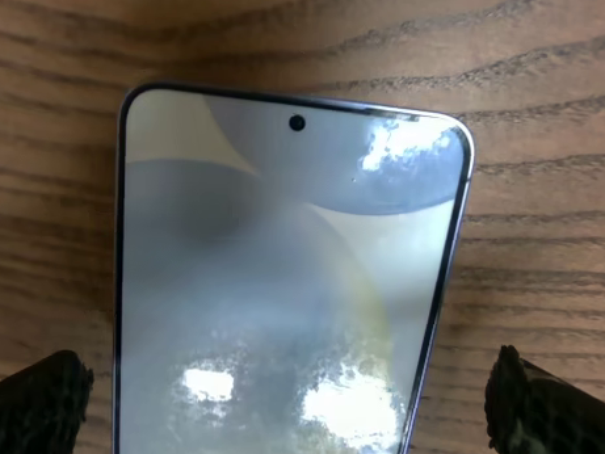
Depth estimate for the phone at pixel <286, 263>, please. ~109 millimetres.
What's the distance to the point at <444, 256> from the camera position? ~107 millimetres.
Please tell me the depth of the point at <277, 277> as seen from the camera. ~110 millimetres.
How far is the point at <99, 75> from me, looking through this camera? ~98 millimetres.
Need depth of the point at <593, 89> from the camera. ~99 millimetres.
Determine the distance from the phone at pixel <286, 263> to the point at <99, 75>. ~63 millimetres.
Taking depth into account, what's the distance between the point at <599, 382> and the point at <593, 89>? ~78 millimetres.
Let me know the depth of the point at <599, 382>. ~118 millimetres.
